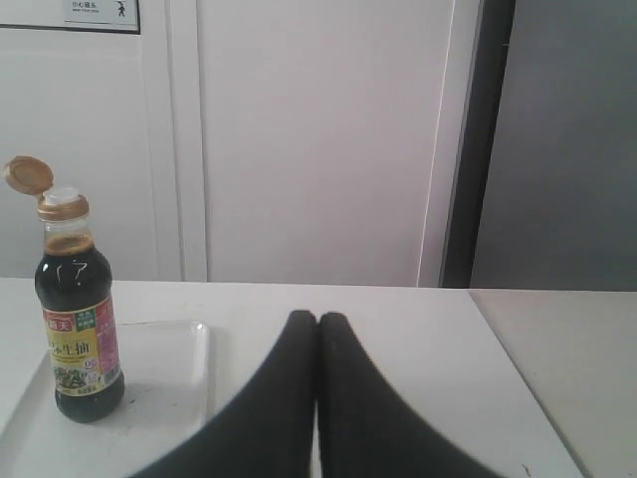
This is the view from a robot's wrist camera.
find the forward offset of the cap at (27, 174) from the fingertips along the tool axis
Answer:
around 328 mm
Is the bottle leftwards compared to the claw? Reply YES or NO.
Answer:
YES
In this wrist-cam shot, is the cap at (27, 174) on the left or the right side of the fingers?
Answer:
left
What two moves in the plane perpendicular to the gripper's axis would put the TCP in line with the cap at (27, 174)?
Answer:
left by 253 mm / down by 46 mm
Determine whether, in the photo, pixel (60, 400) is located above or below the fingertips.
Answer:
below
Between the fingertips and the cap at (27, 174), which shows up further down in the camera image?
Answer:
the fingertips
